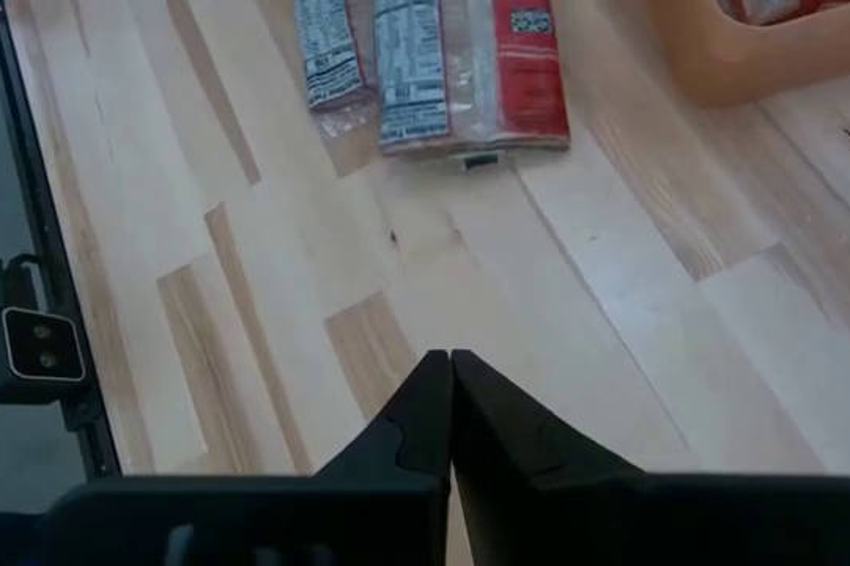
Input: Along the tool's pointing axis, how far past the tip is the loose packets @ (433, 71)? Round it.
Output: 20 centimetres
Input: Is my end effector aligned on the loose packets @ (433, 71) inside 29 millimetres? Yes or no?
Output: No
